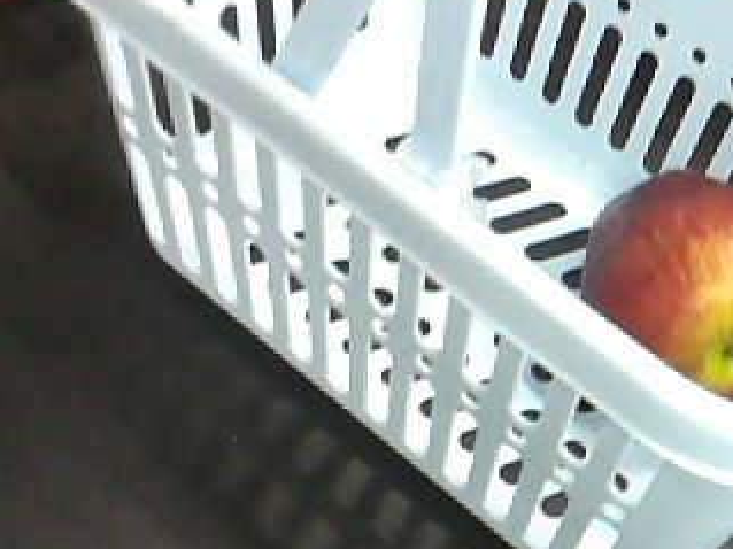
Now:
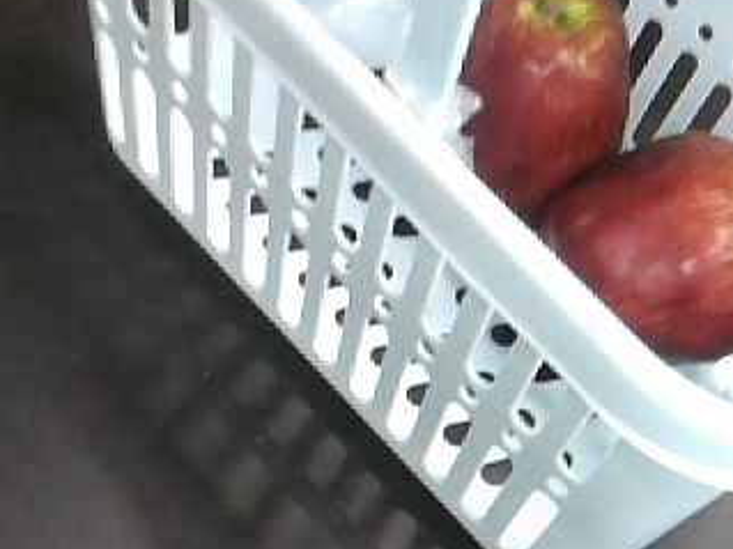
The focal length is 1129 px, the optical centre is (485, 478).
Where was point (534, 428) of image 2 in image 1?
[583, 458]
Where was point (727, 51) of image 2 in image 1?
[722, 71]
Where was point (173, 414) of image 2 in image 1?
[238, 488]
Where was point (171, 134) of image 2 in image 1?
[207, 230]
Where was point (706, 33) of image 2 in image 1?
[699, 56]
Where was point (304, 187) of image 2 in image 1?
[335, 261]
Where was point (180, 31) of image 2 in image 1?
[203, 136]
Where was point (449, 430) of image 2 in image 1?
[503, 470]
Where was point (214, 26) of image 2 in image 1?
[235, 129]
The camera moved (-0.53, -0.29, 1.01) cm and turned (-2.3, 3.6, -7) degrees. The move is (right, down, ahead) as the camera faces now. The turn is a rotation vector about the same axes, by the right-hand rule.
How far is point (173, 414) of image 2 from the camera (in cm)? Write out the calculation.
Match in image 1: (238, 488)
Lens distortion: small
With the camera's turn undone = (238, 488) rotated by (2.3, -3.6, 7) degrees = (166, 407)
Shift in x = 166 - 173 = -7 px, too small to triangulate
Depth ≈ 34.6 cm
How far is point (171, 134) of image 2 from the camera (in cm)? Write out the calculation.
Match in image 1: (207, 230)
Lens distortion: small
With the camera's turn undone = (207, 230) rotated by (2.3, -3.6, 7) degrees = (164, 140)
Shift in x = 164 - 171 = -7 px, too small to triangulate
Depth ≈ 32.2 cm
